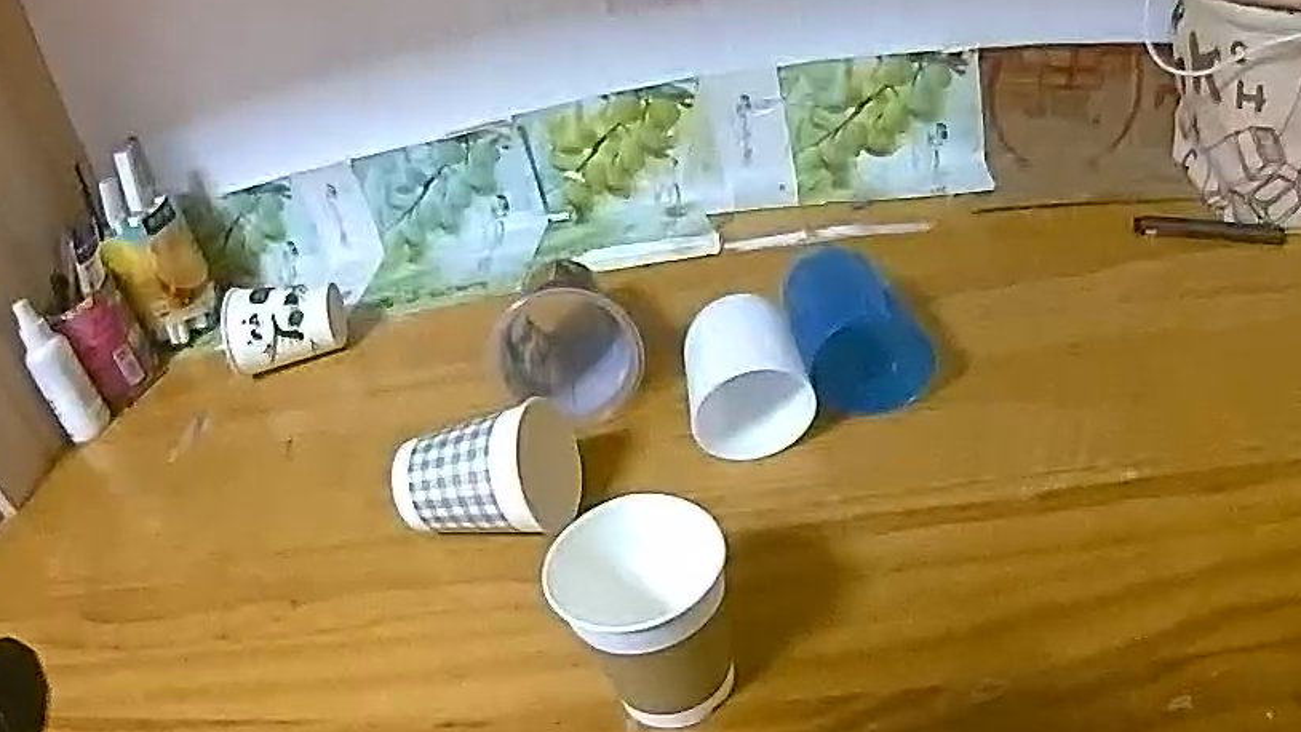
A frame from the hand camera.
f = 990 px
If each object's y is its pixel distance from the top edge of the image, which is farther from zero, the brown-sleeved paper cup at (646, 616) or the white cup at (745, 379)?
the brown-sleeved paper cup
To grab the blue cup at (862, 331) from the side while staying clear of the checked cup at (486, 472), approach from its left or right side, camera's view?
right
If the blue cup at (862, 331) slid sideways at a constant speed, which way, right or left, would get it out of the photo later?
left
After turning this image a quarter turn clockwise, is the checked cup at (486, 472) above or below the white cup at (745, 379)?
above
If the photo is cropped starting at the upper edge, would the white cup at (745, 379) be removed before the brown-sleeved paper cup at (646, 616)?
yes
